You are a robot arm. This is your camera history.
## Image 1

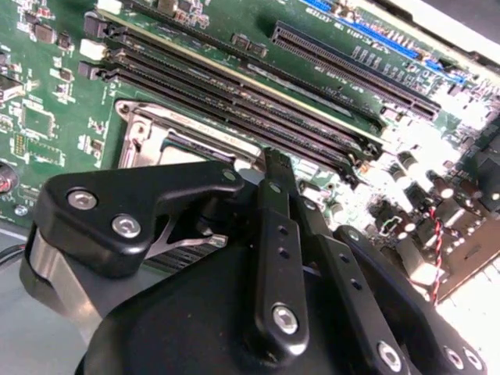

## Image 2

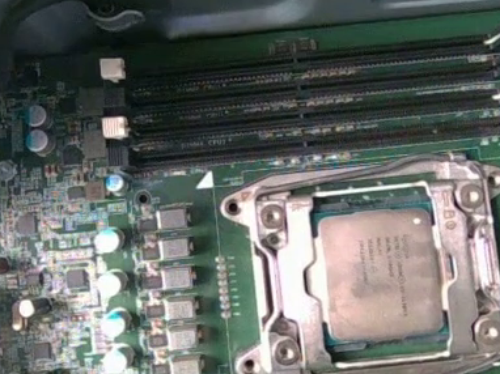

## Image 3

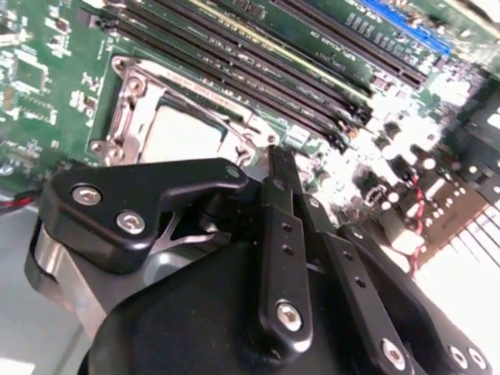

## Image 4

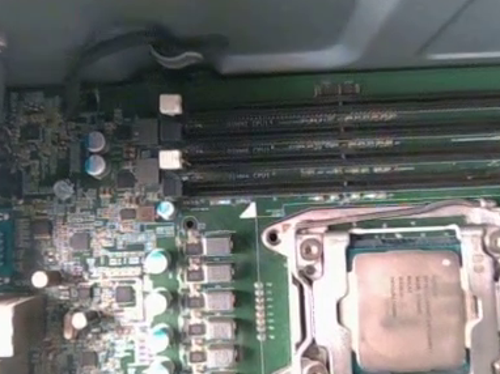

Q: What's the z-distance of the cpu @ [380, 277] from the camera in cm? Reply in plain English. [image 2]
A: I'd estimate 17.7 centimeters.
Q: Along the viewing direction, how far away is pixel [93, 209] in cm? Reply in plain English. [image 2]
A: I'd say 18.6 centimeters.
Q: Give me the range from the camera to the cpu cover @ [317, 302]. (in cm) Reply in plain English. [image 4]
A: Depth: 19.3 centimeters.
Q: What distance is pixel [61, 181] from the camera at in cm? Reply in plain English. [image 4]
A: 20.1 centimeters from the camera.
